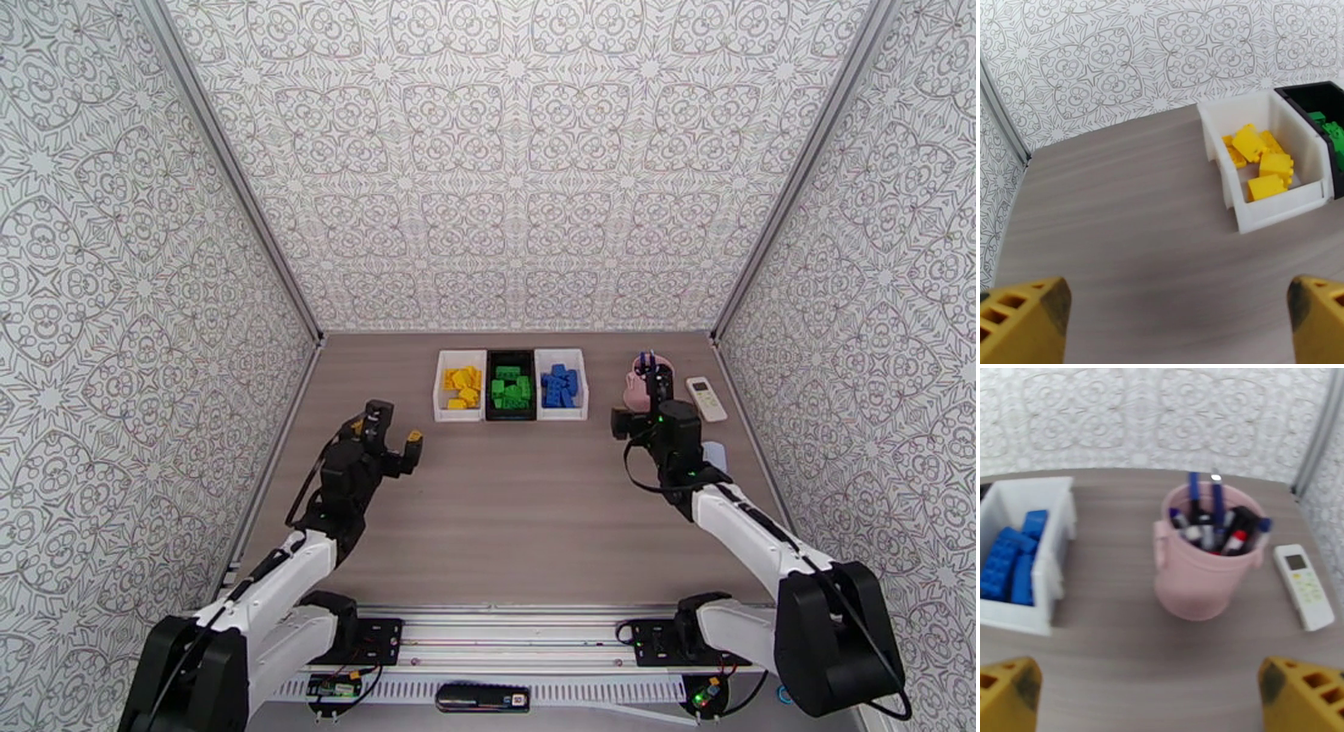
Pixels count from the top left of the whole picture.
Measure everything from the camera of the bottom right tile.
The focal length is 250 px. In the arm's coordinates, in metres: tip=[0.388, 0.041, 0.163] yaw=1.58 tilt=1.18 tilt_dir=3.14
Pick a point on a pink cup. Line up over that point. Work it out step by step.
Pink cup: pixel (1202, 577)
Spot straight below the gripper: (1150, 705)
Gap right in the picture: about 0.042 m
Gap up in the picture: about 0.097 m
Picture right, in the arm's axes = (cos(yaw), sin(yaw)) = (cos(1.58), sin(1.58)) = (-0.009, 1.000)
Picture up, in the arm's axes = (-sin(yaw), cos(yaw)) = (-1.000, -0.009)
Move = gap right * picture right + gap up * picture up = 0.042 * (-0.009, 1.000) + 0.097 * (-1.000, -0.009) = (-0.097, 0.041) m
Target = tip + move = (0.388, 0.041) + (-0.097, 0.041) = (0.291, 0.082) m
Length of the move = sqrt((-0.097)^2 + 0.041^2) = 0.105 m
Already lined up (within 0.02 m)? 0.105 >= 0.02, so no
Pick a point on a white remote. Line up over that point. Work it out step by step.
White remote: pixel (1303, 586)
Spot straight below the gripper: (1150, 705)
Gap right in the picture: about 0.200 m
Gap up in the picture: about 0.124 m
Picture right, in the arm's axes = (cos(yaw), sin(yaw)) = (cos(1.58), sin(1.58)) = (-0.009, 1.000)
Picture up, in the arm's axes = (-sin(yaw), cos(yaw)) = (-1.000, -0.009)
Move = gap right * picture right + gap up * picture up = 0.200 * (-0.009, 1.000) + 0.124 * (-1.000, -0.009) = (-0.126, 0.199) m
Target = tip + move = (0.388, 0.041) + (-0.126, 0.199) = (0.262, 0.240) m
Length of the move = sqrt((-0.126)^2 + 0.199^2) = 0.236 m
Already lined up (within 0.02 m)? 0.236 >= 0.02, so no
